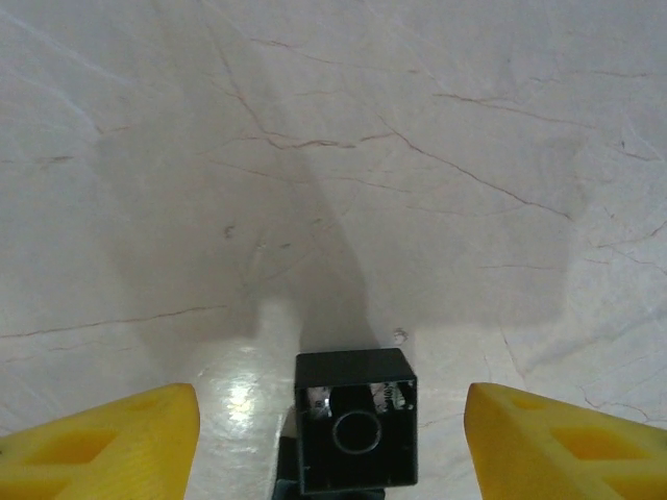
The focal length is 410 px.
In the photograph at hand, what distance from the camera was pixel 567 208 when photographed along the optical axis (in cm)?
12.3

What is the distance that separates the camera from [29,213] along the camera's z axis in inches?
4.50

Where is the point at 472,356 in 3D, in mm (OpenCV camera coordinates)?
(46, 33, 129)

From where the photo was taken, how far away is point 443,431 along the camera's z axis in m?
0.133

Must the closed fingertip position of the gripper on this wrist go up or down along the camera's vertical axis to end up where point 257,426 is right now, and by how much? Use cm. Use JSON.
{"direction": "down", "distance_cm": 2.0}

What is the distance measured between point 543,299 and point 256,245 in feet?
0.295

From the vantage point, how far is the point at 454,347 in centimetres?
12.8

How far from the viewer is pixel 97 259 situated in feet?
0.385

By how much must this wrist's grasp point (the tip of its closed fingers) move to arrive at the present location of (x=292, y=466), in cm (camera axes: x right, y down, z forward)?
(-1.1, 2.7, 2.5)

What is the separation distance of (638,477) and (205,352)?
0.343 feet

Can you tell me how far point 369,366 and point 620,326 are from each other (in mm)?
85

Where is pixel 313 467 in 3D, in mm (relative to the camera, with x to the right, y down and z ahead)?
(-4, 58, 109)

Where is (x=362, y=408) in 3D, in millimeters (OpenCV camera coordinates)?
(9, 41, 106)

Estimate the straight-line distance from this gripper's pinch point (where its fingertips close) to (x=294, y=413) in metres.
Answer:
0.041

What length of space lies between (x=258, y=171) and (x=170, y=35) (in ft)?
0.139

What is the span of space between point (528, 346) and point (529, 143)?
63 mm

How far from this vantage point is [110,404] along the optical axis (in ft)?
0.257

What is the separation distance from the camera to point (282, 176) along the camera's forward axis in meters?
0.116

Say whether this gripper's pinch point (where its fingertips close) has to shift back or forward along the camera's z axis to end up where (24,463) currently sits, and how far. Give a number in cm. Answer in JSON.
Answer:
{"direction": "back", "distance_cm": 3.2}

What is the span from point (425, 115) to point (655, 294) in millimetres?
94

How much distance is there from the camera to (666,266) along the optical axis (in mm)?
127

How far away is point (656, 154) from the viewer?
4.78 inches
